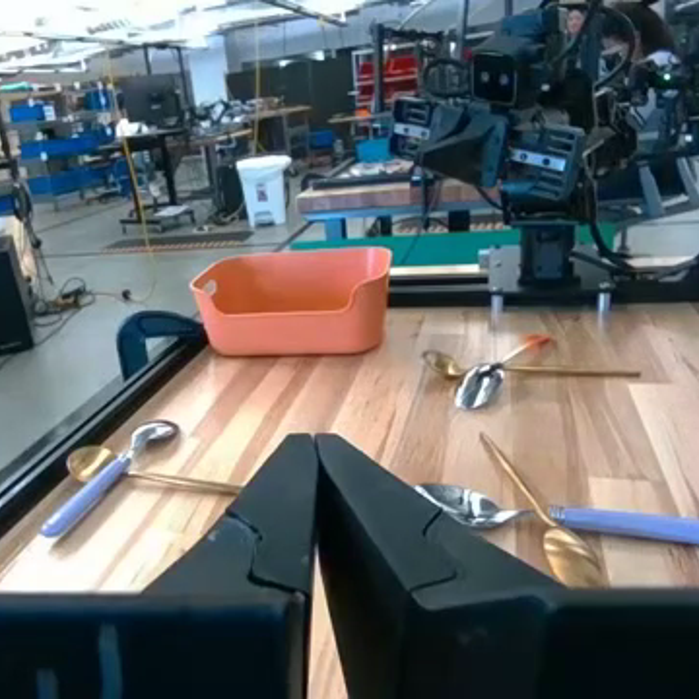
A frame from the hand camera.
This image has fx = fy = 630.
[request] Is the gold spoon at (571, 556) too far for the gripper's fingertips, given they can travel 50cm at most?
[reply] nope
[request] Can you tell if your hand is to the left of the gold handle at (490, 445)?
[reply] yep
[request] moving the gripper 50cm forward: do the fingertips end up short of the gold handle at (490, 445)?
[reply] nope
